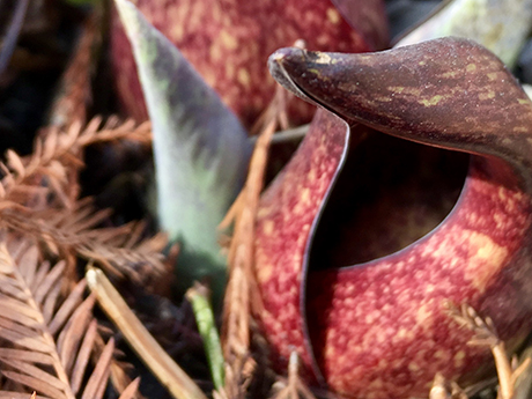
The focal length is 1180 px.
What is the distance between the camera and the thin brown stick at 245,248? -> 0.24 m
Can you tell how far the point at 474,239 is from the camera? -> 0.22 m
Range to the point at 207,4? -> 0.26 m
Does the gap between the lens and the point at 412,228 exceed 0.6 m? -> no
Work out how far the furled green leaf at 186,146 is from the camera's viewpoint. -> 0.25 m
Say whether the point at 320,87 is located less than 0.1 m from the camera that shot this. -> no
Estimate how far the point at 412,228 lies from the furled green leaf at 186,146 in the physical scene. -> 0.05 m
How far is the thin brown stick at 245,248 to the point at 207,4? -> 0.05 m
